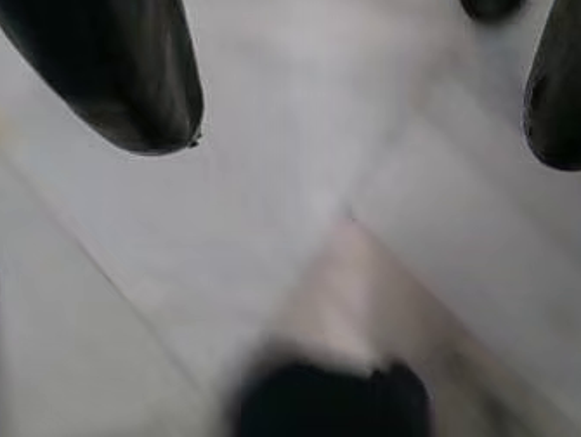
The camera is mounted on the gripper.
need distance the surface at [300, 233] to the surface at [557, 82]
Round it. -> 55 cm
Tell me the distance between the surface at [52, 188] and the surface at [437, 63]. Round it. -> 38 cm
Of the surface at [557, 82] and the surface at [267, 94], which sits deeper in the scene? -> the surface at [267, 94]
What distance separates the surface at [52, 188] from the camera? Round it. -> 67 cm
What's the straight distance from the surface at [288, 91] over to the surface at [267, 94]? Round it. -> 2 cm
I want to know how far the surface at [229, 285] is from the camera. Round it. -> 65 cm
